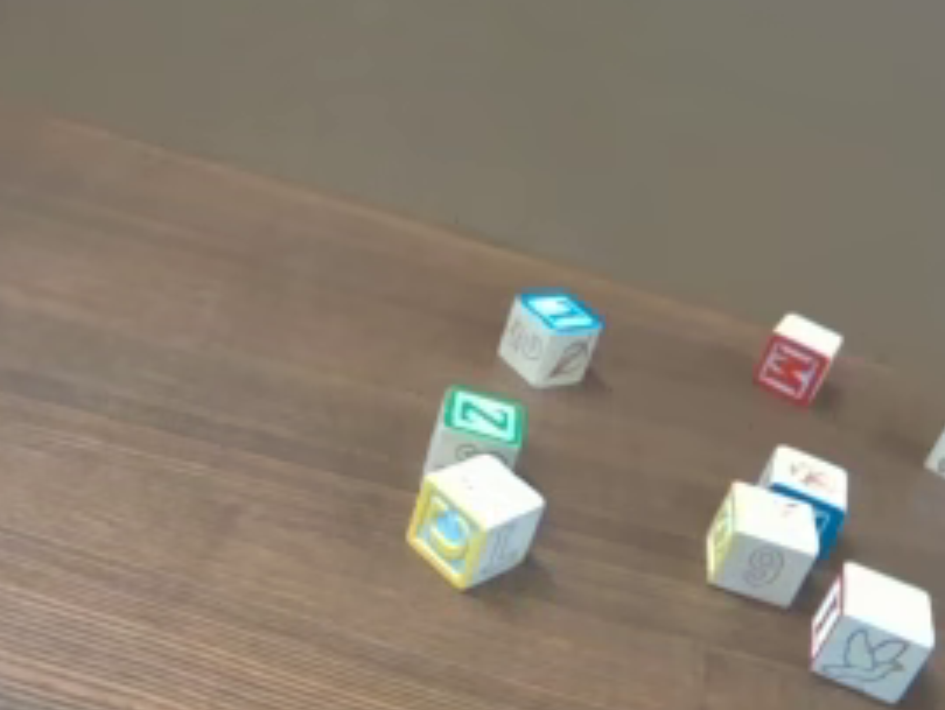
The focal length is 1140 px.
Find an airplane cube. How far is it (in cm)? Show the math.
Position in the image: (876, 613)
Edge pixels: (850, 688), (895, 581)
Size in pixels = √((895 − 850)² + (688 − 581)²) = 116 px
Real size ≈ 3.9 cm
Depth = focal length × real size ÷ size in pixels = 1140 × 3.9 ÷ 116 = 38.3 cm
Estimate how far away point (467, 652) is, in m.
0.354
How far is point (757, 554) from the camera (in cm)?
40.4
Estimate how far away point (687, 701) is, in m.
0.359
